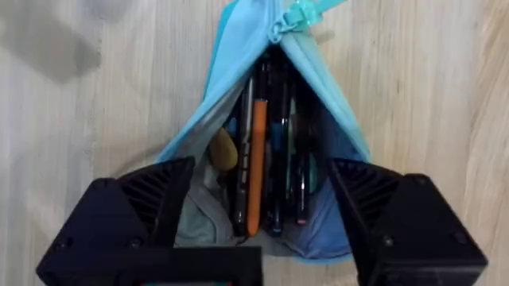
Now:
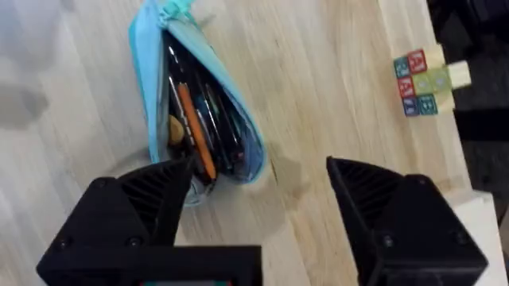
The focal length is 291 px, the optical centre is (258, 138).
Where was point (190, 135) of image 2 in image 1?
[245, 168]
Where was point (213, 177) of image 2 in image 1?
[252, 232]
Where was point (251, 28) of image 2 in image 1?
[373, 58]
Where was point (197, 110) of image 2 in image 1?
[267, 141]
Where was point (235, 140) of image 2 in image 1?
[302, 199]
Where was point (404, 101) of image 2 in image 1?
out of view
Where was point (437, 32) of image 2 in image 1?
out of view
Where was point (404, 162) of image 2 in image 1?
out of view
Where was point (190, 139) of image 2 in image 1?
[242, 173]
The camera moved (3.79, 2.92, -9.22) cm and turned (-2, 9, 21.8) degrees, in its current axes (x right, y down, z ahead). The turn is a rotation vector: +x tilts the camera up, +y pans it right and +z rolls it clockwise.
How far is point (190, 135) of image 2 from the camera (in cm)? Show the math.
Match in image 1: (245, 168)
Lens distortion: small
With the camera's turn undone = (245, 168) rotated by (2, -9, -21.8) degrees = (210, 170)
Disparity in y = 170 - 135 = 35 px
Pixels from centre = 170 - 138 = 32 px
Depth = (focal length * move down - pixels from centre * move ahead) / disparity = (291 * 2.92 - 32 * (-9.22)) / 35 = (849.72 - (-295.04)) / 35 = 1144.76 / 35 = 32.7 cm
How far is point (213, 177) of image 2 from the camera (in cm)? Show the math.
Match in image 1: (252, 232)
Lens distortion: small
With the camera's turn undone = (252, 232) rotated by (2, -9, -21.8) degrees = (241, 226)
Disparity in y = 226 - 177 = 49 px
Pixels from centre = 226 - 138 = 88 px
Depth = (focal length * move down - pixels from centre * move ahead) / disparity = (291 * 2.92 - 88 * (-9.22)) / 49 = (849.72 - (-811.36)) / 49 = 1661.08 / 49 = 33.9 cm
